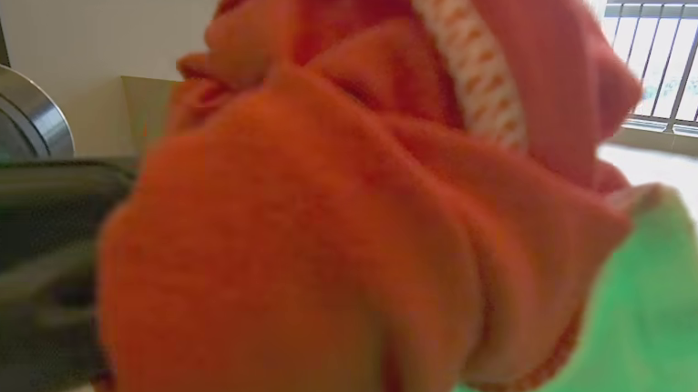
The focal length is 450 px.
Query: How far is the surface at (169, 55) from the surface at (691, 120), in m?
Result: 3.137 meters.
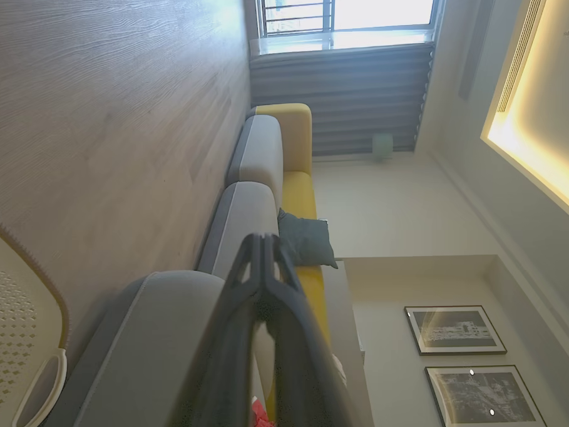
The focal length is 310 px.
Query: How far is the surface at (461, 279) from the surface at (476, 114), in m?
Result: 1.656 meters.
